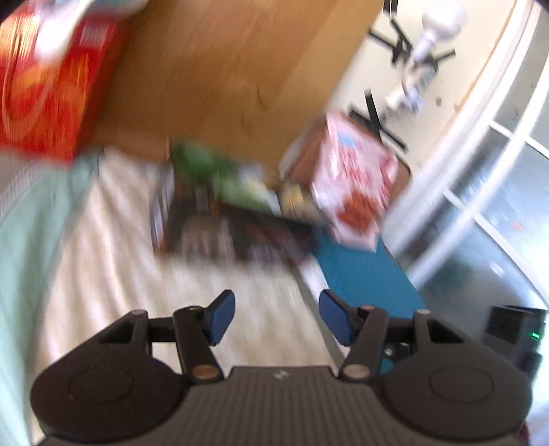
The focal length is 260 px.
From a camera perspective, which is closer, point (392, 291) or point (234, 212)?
point (234, 212)

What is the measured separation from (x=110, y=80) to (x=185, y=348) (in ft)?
1.303

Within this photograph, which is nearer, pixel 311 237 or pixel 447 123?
pixel 311 237

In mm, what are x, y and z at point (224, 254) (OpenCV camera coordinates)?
(-58, 19, 263)

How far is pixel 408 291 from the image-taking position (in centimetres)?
49.2

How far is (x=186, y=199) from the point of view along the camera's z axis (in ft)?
0.673

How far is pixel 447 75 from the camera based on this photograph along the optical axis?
0.471 meters

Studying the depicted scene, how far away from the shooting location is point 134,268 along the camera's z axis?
20.1 centimetres

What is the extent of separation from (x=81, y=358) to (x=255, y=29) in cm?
43.6

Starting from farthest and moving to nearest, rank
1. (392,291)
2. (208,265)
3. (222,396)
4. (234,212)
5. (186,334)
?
(392,291) > (208,265) > (234,212) > (186,334) > (222,396)

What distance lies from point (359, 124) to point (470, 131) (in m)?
0.408

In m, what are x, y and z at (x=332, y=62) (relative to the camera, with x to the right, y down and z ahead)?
(0.092, -0.306, 0.370)

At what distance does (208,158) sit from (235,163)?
0.041 m

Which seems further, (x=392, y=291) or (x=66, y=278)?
(x=392, y=291)

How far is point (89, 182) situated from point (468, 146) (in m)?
0.868

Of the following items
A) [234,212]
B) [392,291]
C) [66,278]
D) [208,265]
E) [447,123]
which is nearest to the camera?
[66,278]

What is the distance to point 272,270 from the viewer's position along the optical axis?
12.34 inches

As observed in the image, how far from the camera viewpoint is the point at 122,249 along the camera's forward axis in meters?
0.206

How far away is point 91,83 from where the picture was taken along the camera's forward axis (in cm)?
20.1

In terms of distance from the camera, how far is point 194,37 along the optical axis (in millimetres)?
284

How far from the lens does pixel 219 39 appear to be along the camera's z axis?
0.297m

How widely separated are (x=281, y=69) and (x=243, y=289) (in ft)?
1.134

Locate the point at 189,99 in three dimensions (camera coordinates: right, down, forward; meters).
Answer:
(-0.147, -0.221, 0.354)
